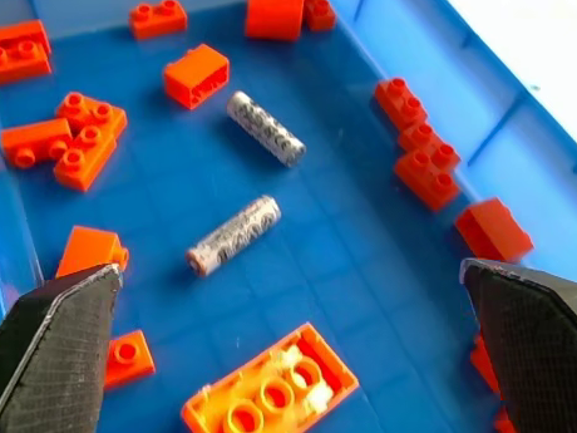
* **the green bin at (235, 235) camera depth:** 21.2 cm.
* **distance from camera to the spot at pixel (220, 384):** 16.9 cm.
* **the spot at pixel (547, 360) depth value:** 7.5 cm.
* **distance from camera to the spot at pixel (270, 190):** 24.0 cm.
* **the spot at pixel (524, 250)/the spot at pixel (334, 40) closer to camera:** The spot at pixel (524, 250).
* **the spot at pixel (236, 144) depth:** 25.0 cm.
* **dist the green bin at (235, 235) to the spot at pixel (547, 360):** 15.1 cm.
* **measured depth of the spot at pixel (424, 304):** 22.0 cm.
